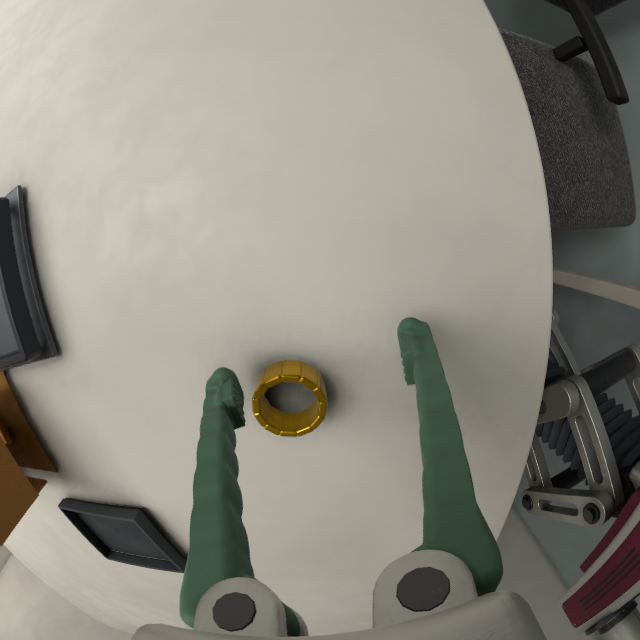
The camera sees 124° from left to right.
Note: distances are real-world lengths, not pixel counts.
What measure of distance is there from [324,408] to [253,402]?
4.7 centimetres

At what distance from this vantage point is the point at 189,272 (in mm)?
182

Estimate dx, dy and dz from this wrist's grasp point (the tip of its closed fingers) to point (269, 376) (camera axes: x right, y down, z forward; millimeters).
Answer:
(-31, 11, 12)

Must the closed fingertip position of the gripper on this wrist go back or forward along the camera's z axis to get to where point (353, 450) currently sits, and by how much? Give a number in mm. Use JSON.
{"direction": "forward", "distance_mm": 58}

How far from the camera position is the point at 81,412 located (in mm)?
208

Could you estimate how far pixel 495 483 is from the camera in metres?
0.265

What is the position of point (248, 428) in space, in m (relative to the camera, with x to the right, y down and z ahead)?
(-0.057, 0.086, 0.218)

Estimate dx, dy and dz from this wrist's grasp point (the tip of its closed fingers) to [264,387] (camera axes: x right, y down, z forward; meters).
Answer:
(-0.034, 0.018, 0.009)

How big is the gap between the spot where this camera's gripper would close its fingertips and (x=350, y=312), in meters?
0.045

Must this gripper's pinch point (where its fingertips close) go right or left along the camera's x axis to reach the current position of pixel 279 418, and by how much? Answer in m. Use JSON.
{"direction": "left", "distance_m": 0.028}

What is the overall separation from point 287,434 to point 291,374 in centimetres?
4.7

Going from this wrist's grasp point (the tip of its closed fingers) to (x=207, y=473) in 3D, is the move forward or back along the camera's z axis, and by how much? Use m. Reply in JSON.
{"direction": "back", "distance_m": 0.089}

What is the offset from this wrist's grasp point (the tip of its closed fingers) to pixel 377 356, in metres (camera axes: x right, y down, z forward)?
(0.042, 0.001, 0.035)

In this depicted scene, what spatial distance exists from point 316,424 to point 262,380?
0.155ft

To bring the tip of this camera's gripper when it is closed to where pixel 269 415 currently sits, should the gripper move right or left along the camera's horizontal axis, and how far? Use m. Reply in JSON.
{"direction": "left", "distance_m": 0.035}

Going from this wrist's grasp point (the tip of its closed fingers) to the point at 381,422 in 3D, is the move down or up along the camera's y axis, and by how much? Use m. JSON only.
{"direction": "down", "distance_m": 0.058}

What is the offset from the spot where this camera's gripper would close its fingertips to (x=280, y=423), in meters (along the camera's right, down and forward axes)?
(-0.027, 0.049, 0.027)

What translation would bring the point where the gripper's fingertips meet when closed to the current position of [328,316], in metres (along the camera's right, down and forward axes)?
(0.007, -0.027, 0.025)

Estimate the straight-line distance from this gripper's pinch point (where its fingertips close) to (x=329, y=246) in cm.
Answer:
7.3

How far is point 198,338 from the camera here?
0.641 ft
